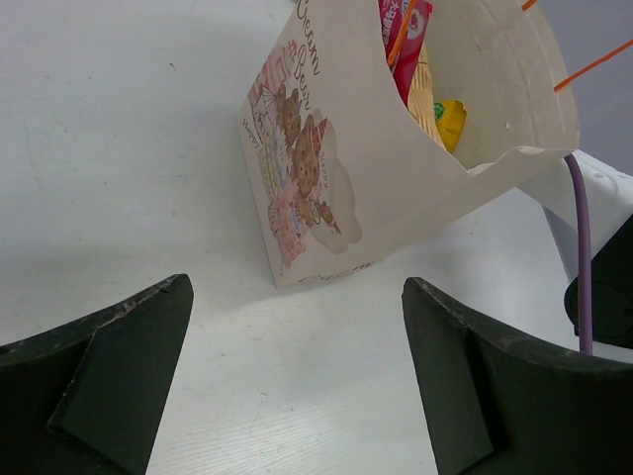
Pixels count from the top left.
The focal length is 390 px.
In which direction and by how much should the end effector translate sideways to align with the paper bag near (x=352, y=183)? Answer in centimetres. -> Right: 3.3 centimetres.
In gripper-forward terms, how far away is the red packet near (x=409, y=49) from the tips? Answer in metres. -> Around 0.118 metres.
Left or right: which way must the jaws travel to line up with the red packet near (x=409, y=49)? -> Right.
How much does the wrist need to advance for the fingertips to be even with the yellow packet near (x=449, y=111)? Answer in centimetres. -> Around 19.5 centimetres.
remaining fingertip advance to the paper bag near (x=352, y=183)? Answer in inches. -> Around 4.3 inches.
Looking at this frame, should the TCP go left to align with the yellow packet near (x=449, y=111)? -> No.
